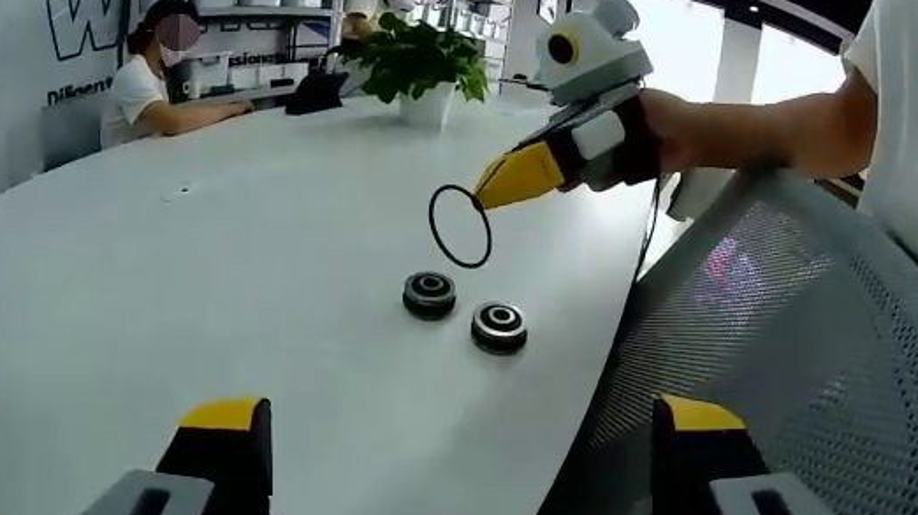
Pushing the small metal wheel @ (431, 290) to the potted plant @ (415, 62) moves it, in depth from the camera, farther
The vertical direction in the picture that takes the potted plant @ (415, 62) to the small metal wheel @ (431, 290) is down.
